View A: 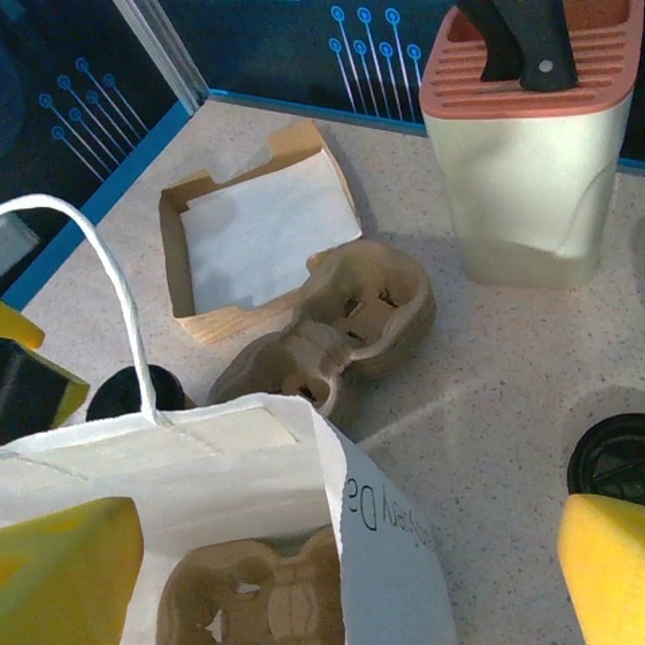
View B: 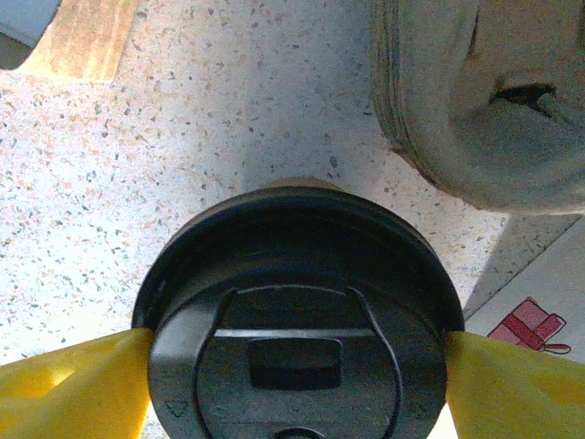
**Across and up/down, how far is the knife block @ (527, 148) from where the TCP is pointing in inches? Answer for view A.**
4.6 right and 1.1 up

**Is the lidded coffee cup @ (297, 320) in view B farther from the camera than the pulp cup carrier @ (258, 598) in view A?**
no

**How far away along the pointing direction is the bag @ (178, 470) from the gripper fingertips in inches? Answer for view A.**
5.3

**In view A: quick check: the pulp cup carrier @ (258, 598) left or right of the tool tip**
left

